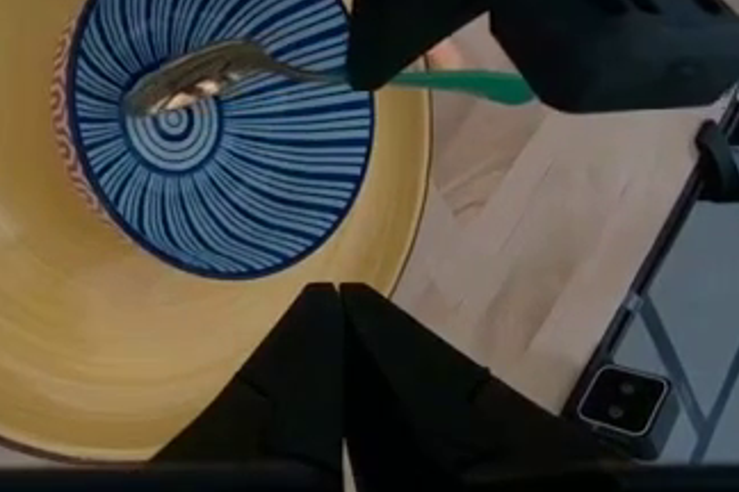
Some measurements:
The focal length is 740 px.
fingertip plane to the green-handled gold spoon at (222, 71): 19.0 cm
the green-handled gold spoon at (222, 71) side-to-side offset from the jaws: left 3.1 cm
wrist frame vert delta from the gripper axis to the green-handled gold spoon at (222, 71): up 0.4 cm
